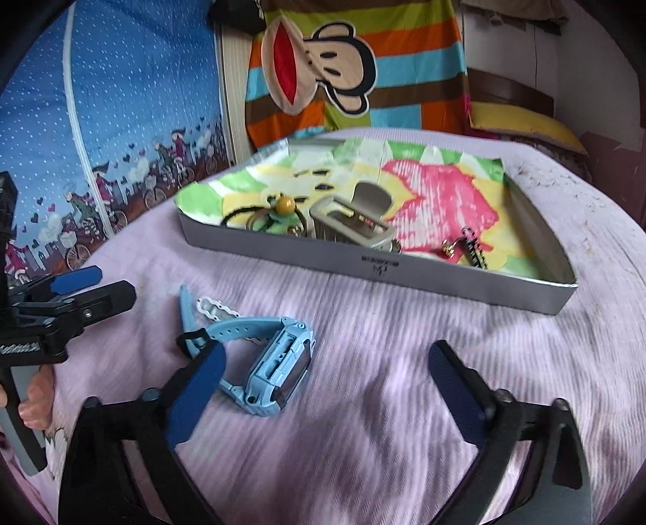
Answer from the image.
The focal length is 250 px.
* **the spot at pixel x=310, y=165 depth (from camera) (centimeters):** 33
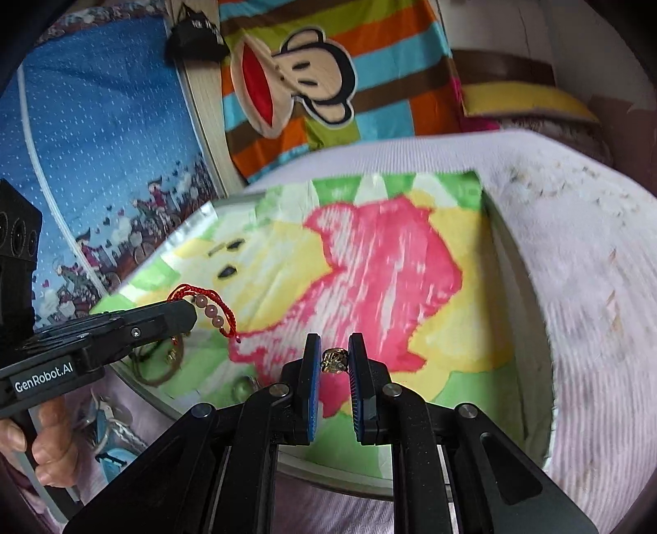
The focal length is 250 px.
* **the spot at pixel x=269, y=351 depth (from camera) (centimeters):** 16
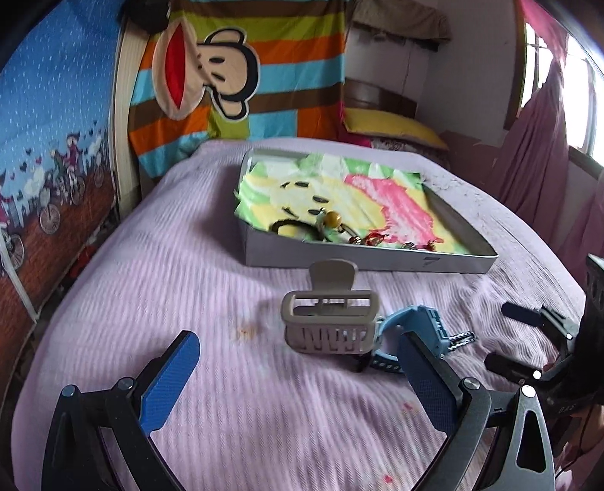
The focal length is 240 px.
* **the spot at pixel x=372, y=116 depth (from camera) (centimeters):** 120
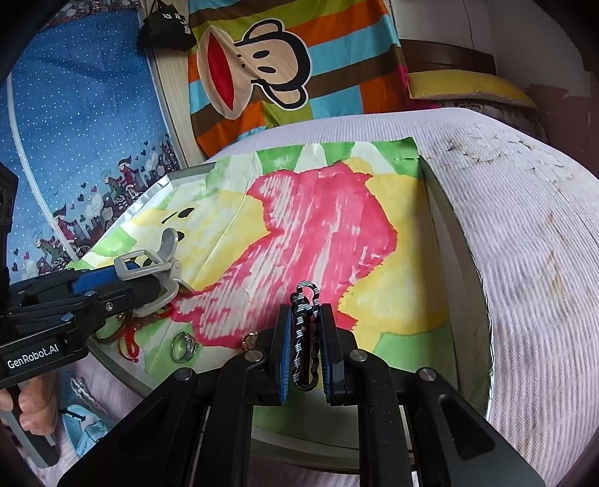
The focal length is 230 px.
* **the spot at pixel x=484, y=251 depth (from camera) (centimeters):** 12
